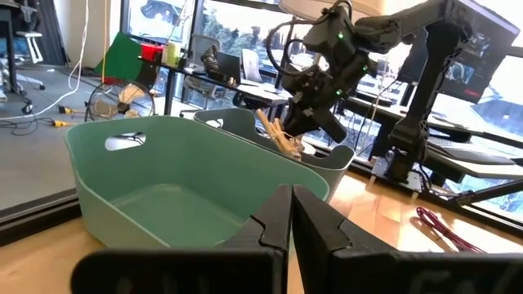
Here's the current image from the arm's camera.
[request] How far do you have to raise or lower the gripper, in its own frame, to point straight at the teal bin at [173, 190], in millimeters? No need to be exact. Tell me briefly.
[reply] Go 158 mm down.
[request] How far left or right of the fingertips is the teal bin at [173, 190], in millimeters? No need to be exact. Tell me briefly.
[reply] Roughly 161 mm left for the teal bin at [173, 190].
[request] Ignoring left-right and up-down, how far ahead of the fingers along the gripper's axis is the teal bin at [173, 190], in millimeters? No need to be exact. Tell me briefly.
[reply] About 291 mm, forward only.
